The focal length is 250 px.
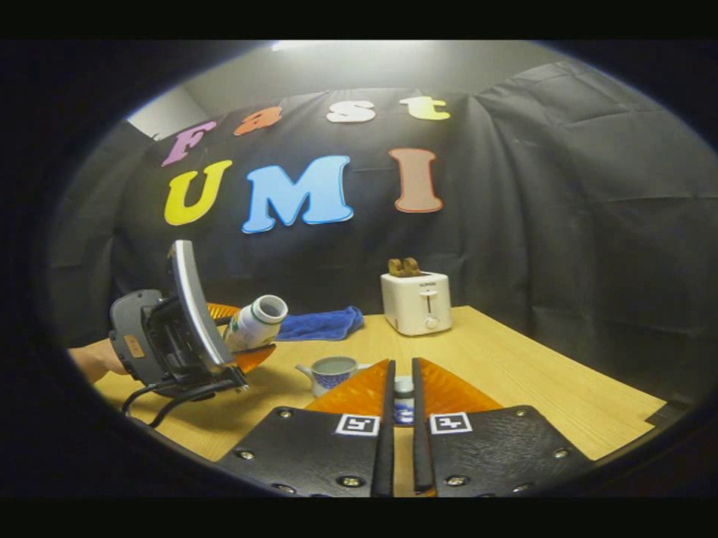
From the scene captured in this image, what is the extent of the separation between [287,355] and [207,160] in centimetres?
92.6

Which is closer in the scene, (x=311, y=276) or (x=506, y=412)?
(x=506, y=412)

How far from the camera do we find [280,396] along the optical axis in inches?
11.83

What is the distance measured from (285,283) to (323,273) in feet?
0.432

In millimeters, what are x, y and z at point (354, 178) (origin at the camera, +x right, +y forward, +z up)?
(-20, 731, 336)

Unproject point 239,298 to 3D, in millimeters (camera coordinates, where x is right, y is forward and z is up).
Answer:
(-415, 751, -111)

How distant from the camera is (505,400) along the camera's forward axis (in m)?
0.216

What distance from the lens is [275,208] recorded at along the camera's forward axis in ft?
2.369

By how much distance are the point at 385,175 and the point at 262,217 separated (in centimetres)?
43.2

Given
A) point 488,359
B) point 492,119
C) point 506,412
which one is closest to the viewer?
point 506,412

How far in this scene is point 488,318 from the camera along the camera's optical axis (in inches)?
21.77

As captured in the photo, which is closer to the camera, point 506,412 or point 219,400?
point 506,412

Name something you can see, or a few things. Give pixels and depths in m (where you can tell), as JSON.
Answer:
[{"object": "bottle", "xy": [253, 323]}, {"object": "folded blue cloth", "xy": [320, 325], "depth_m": 0.594}, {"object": "desk", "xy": [506, 373], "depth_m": 0.278}, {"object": "teapot lid", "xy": [403, 391], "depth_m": 0.105}, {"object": "white toaster", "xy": [418, 301], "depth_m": 0.497}]

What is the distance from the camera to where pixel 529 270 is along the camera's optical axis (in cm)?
59.0

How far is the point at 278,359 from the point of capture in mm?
446

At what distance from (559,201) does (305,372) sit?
0.738 meters

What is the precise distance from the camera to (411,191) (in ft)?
2.426

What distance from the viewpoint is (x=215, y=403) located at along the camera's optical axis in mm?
259
